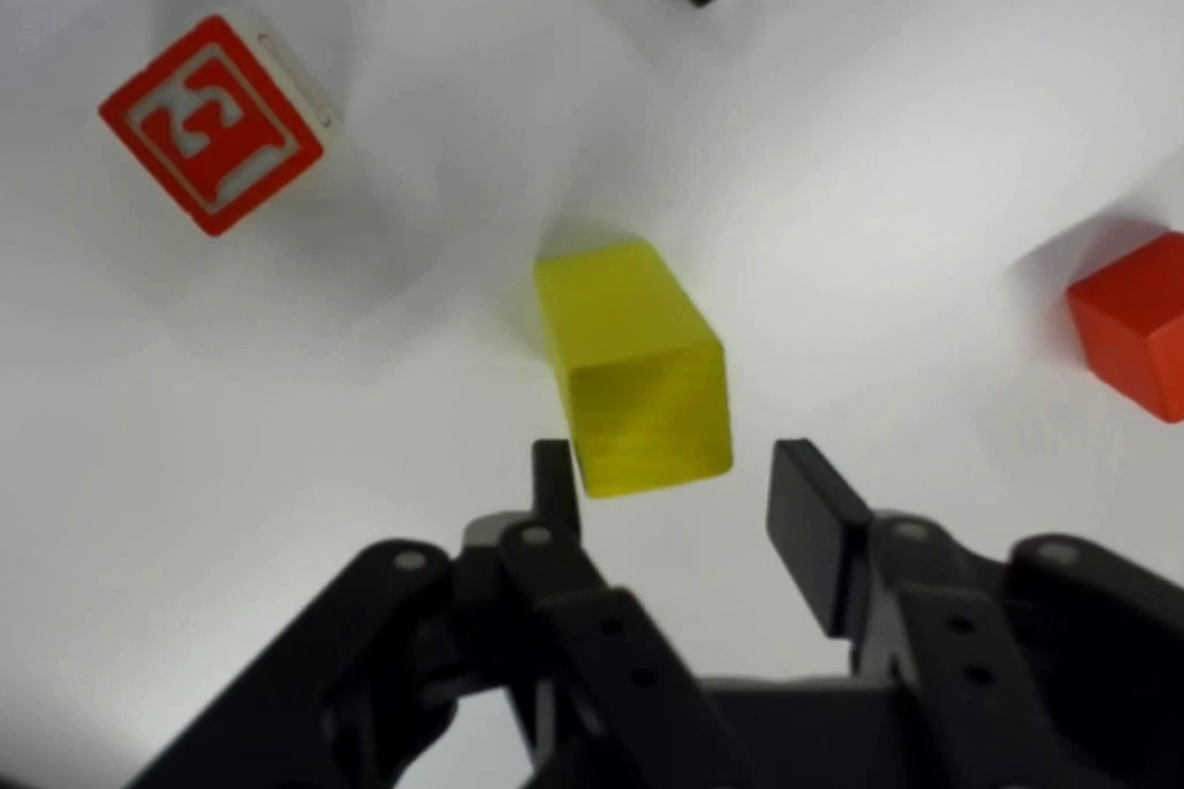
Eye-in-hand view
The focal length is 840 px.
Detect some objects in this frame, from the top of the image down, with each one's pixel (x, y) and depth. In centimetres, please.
- red letter block: [225, 119]; 14.3 cm
- yellow block: [638, 369]; 14.5 cm

